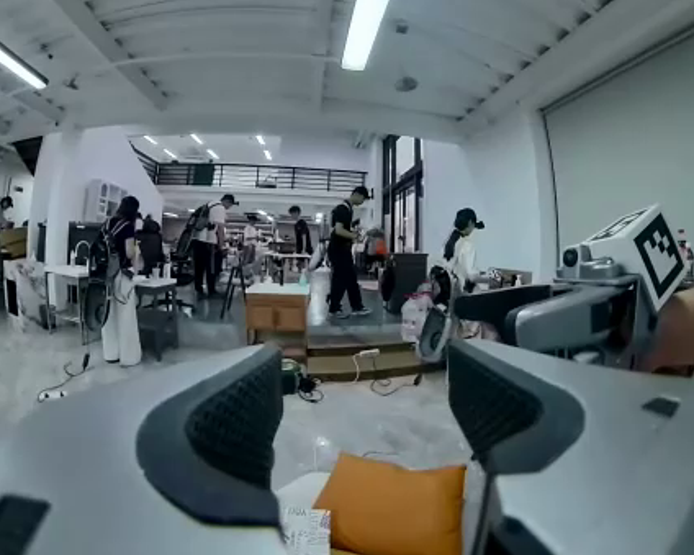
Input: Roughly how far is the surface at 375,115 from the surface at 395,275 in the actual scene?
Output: 2.03 meters
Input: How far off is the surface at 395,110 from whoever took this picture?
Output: 2.41 meters
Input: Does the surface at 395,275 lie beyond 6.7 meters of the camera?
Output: No
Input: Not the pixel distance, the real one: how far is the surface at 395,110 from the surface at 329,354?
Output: 2.79 meters
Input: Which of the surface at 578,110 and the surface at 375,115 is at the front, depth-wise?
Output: The surface at 578,110
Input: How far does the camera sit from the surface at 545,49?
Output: 1.07 meters
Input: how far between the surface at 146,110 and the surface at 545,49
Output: 4.13 meters
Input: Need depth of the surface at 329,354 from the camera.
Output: 2.44 meters
